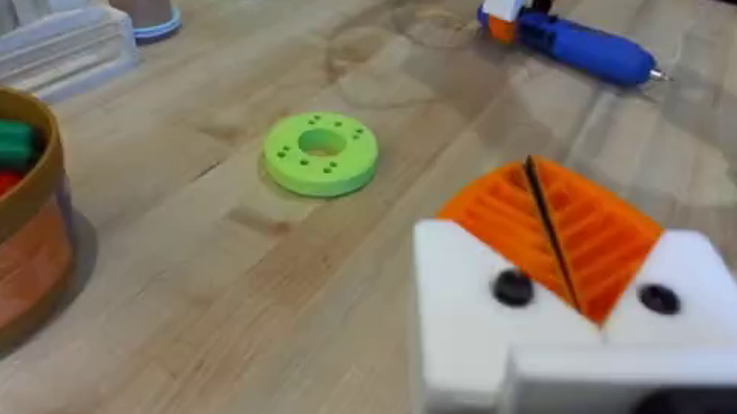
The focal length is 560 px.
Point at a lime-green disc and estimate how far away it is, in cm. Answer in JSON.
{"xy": [321, 146], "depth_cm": 45.4}
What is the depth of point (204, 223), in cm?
38.4
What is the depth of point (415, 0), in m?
0.72
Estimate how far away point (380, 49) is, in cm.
61.0
